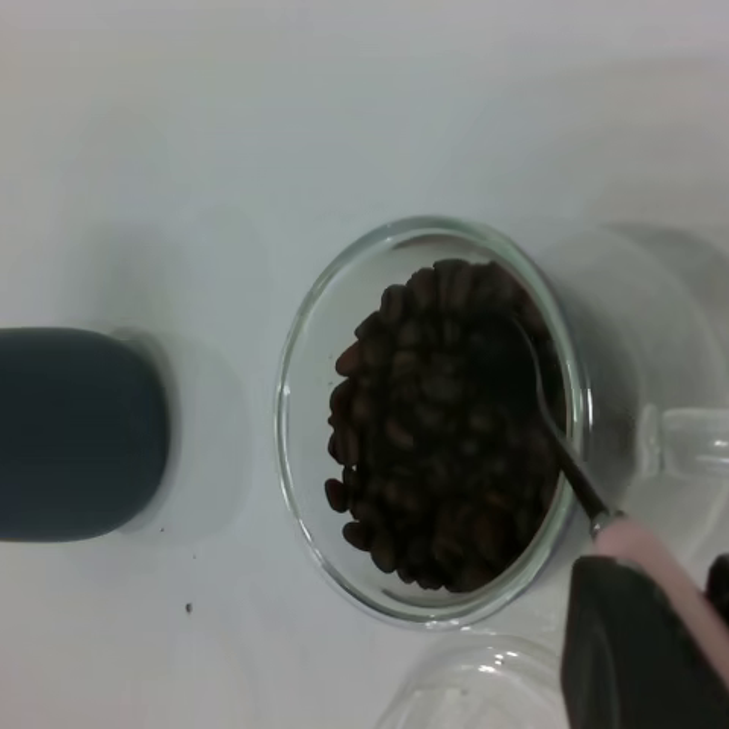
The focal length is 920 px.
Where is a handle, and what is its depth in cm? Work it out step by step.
Pixel: (685, 441)
Edge pixels: (717, 477), (719, 409)
Size in pixels = √((719 − 717)² + (477 − 409)²) = 68 px
Real size ≈ 1.7 cm
Depth = focal length × real size ÷ size in pixels = 920 × 1.7 ÷ 68 = 23.0 cm
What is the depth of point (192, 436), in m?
0.388
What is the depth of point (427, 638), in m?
0.289
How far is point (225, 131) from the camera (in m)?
0.381
